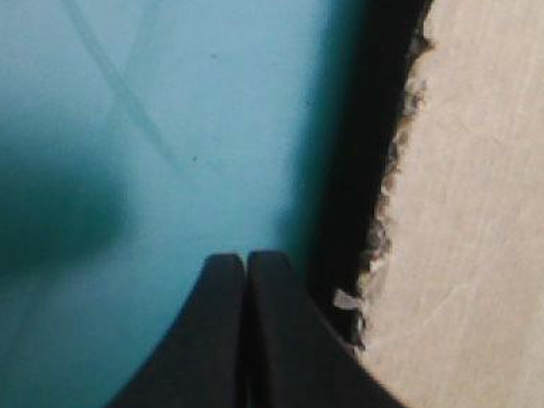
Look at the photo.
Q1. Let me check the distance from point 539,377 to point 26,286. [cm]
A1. Around 19.3 cm, point to point.

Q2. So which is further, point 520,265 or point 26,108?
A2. My answer is point 520,265.

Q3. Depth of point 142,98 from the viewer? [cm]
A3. Close to 14.7 cm.

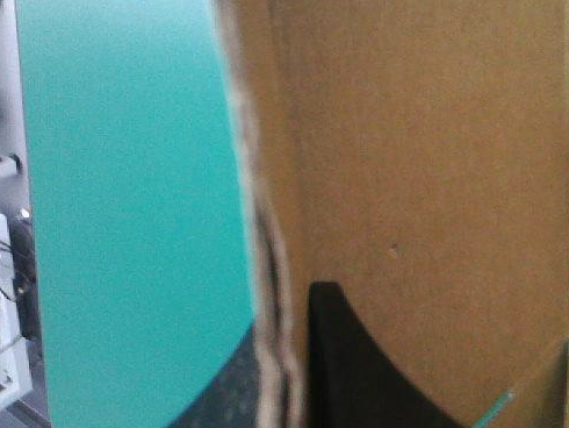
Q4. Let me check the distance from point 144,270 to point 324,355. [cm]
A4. Around 41.5 cm, point to point.

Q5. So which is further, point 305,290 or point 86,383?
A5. My answer is point 86,383.

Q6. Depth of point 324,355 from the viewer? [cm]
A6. Close to 9.0 cm.

